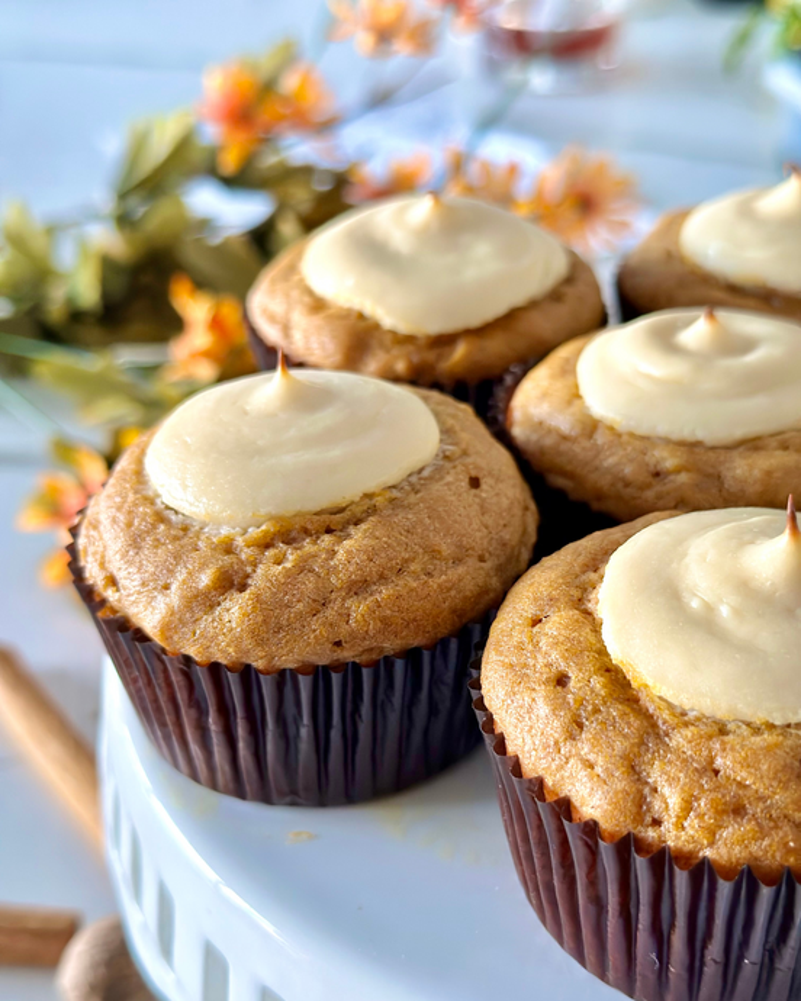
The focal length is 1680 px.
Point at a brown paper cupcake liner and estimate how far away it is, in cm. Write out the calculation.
Pixel: (299, 715)
Opposite edges: (131, 698), (479, 739)
Size in the image = √((479 − 131)² + (739 − 698)²) = 350 px
Real size ≈ 5.5 cm
Depth = focal length × real size ÷ size in the image = 1680 × 5.5 ÷ 350 = 26.4 cm
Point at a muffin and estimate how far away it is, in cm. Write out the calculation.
Pixel: (304, 582)
Opposite edges: (160, 747), (460, 404)
Size in the image = √((460 − 160)² + (747 − 404)²) = 456 px
Real size ≈ 7.1 cm
Depth = focal length × real size ÷ size in the image = 1680 × 7.1 ÷ 456 = 26.2 cm
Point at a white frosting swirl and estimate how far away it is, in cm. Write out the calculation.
Pixel: (288, 446)
Opposite edges: (145, 469), (436, 422)
Size in the image = √((436 − 145)² + (469 − 422)²) = 295 px
Real size ≈ 4.6 cm
Depth = focal length × real size ÷ size in the image = 1680 × 4.6 ÷ 295 = 26.2 cm
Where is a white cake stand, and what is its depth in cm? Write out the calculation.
Pixel: (322, 891)
Opposite edges: (109, 843), (618, 995)
Size in the image = √((618 − 109)² + (995 − 843)²) = 531 px
Real size ≈ 8.1 cm
Depth = focal length × real size ÷ size in the image = 1680 × 8.1 ÷ 531 = 25.6 cm
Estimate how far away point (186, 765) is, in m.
0.272
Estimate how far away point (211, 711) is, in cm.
26.1
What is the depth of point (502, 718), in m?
0.242
